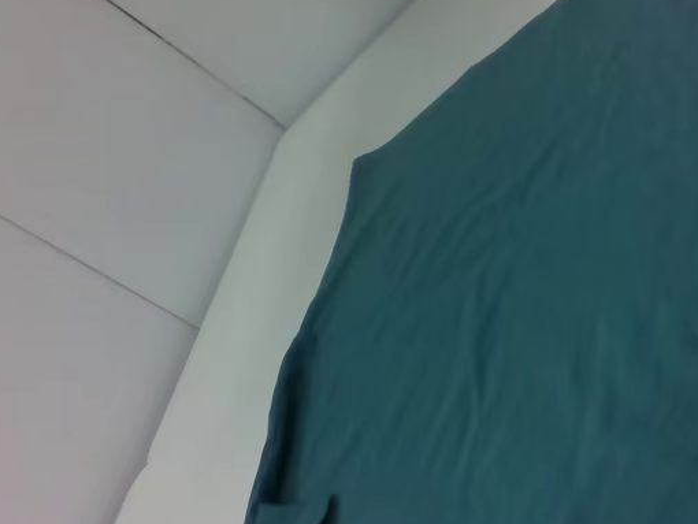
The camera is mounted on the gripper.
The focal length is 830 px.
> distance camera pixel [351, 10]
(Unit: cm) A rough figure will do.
111 cm
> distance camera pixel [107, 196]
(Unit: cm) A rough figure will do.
112 cm
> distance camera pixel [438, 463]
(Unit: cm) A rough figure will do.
46 cm
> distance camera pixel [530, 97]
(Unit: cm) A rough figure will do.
62 cm
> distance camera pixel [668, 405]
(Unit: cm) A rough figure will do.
34 cm
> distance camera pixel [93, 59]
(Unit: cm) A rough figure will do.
118 cm
